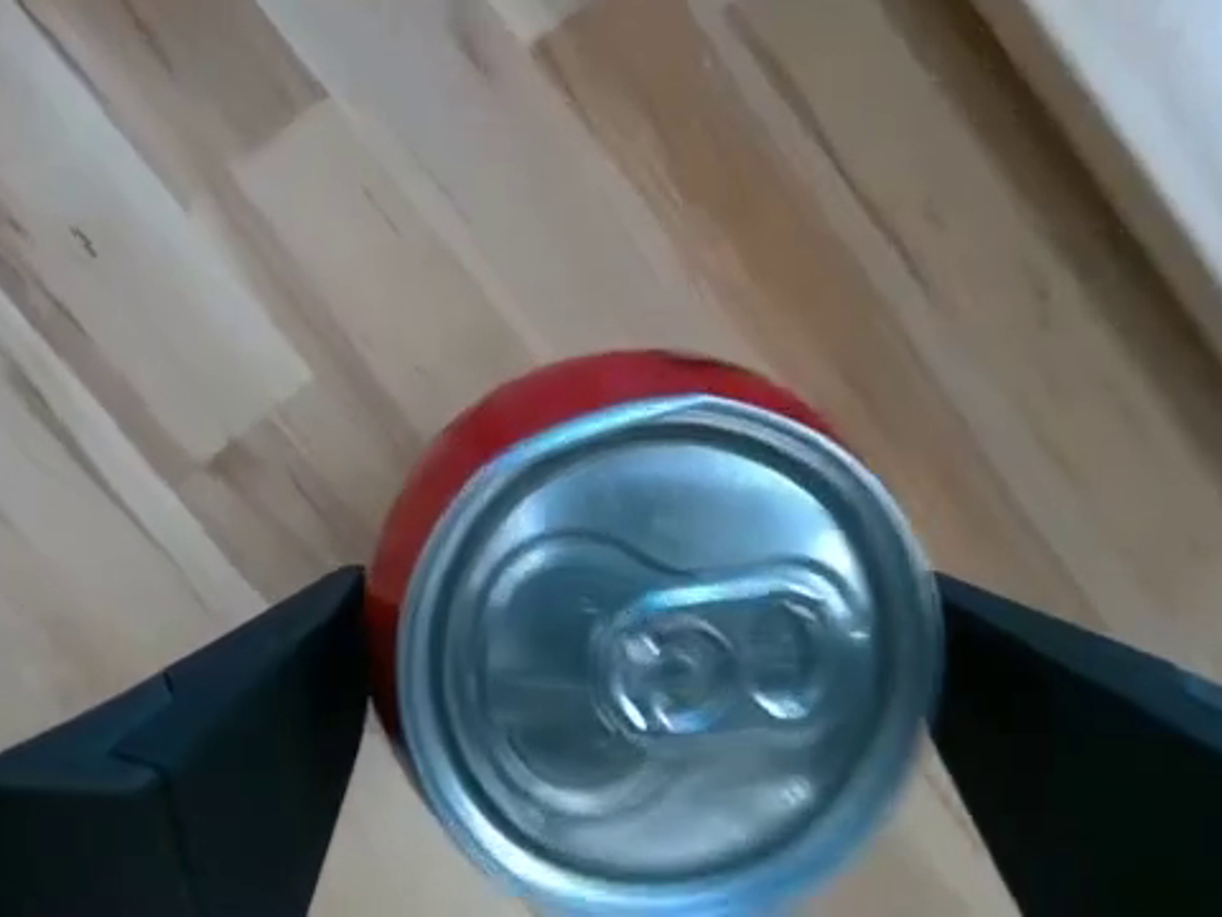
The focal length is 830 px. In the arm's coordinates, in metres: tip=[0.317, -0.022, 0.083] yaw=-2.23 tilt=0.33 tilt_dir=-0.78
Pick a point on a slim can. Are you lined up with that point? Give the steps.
Slim can: pixel (658, 627)
Going straight down, the gripper lands at: (658, 602)
Offset right in the image ~ -0.004 m
Offset up in the image ~ 0.002 m
Image right, in the arm's axes = (cos(yaw), sin(yaw)) = (cos(-2.23), sin(-2.23)) = (-0.612, -0.790)
Image up, in the arm's axes = (-sin(yaw), cos(yaw)) = (0.790, -0.612)
Move = offset right * image right + offset up * image up = -0.004 * (-0.612, -0.790) + 0.002 * (0.790, -0.612) = (0.004, 0.002) m
New position = tip + move = (0.317, -0.022) + (0.004, 0.002) = (0.321, -0.020) m
Length of the move = sqrt(0.004**2 + 0.002**2) = 0.004 m
Lined up (within 0.02 m)? 0.004 < 0.02, so yes
